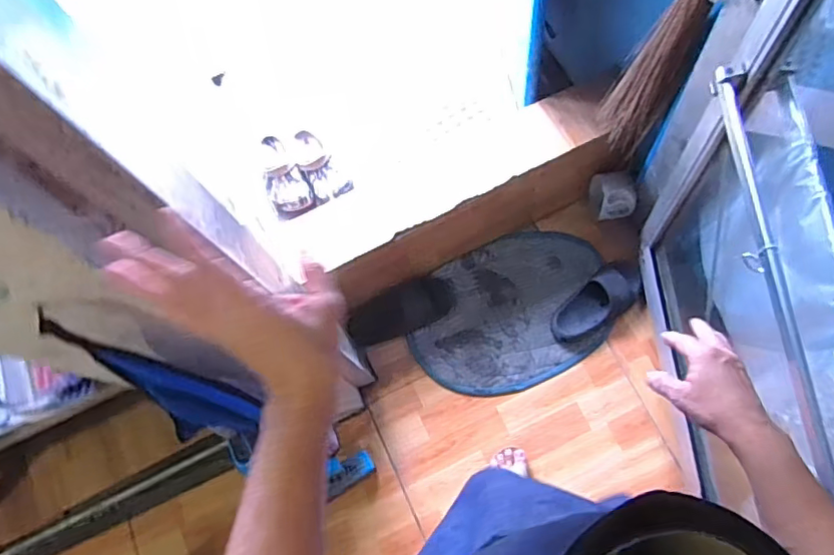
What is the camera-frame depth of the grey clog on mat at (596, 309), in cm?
142.3
